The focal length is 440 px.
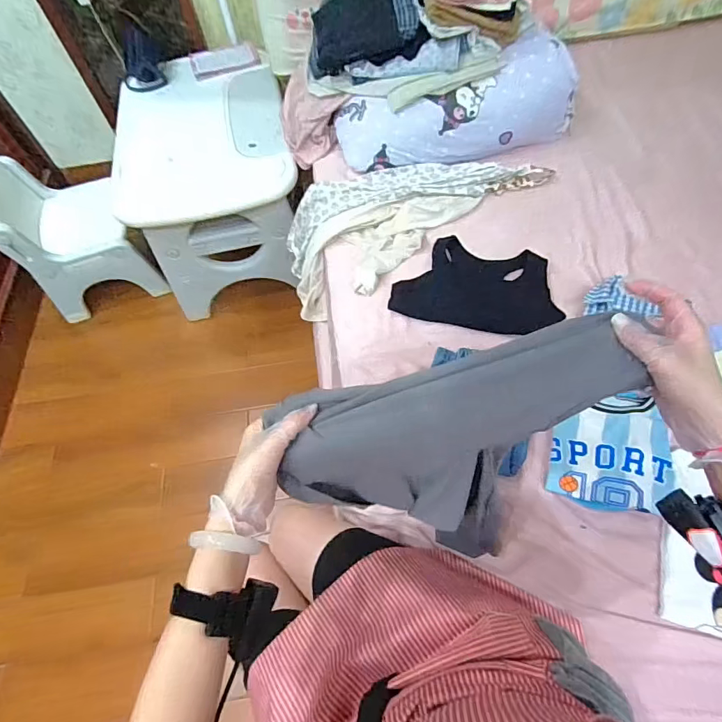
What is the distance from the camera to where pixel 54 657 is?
44.68 inches

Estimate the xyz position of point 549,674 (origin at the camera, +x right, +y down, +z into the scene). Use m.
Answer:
(0.200, 0.333, 0.437)

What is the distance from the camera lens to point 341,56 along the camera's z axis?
1072mm

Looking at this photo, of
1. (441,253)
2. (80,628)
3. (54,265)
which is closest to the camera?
(441,253)

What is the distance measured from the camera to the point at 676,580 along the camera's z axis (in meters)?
0.58

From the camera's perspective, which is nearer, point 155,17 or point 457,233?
point 457,233

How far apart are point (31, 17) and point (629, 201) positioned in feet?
6.16

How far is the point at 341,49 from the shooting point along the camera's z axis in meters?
1.07

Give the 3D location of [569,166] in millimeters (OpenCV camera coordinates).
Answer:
(502, -461, 1069)

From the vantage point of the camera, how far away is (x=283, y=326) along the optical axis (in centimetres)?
143.9

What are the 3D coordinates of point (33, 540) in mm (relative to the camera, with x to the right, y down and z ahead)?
(-896, 499, 1226)

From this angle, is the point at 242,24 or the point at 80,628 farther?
the point at 242,24

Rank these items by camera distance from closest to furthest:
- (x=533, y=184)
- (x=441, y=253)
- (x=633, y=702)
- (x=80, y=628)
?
(x=633, y=702)
(x=441, y=253)
(x=533, y=184)
(x=80, y=628)

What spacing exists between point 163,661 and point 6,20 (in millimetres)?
1978

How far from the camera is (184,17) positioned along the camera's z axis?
4.934 ft

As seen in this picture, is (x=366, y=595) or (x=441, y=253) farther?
(x=441, y=253)

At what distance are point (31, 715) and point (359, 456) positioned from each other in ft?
4.13

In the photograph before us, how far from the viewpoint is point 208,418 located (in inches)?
55.91

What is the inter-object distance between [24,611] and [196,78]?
160.3 cm

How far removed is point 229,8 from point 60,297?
108.1 centimetres

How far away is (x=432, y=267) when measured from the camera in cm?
93.0

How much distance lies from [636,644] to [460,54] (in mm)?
1163

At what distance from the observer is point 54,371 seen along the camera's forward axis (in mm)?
1516
